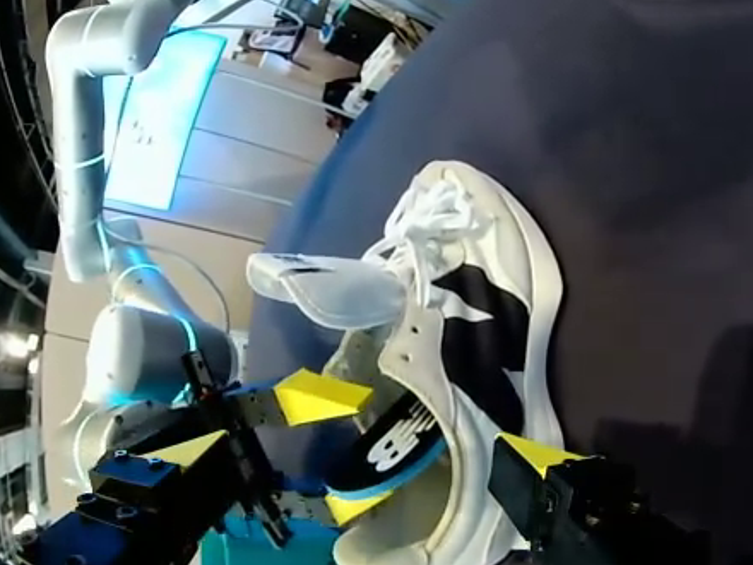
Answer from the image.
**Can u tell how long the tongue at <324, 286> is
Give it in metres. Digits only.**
0.077

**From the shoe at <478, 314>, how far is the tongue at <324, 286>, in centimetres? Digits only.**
8.0

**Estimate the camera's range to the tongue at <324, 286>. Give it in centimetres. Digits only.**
14.8

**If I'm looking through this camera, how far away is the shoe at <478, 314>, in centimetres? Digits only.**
17.6

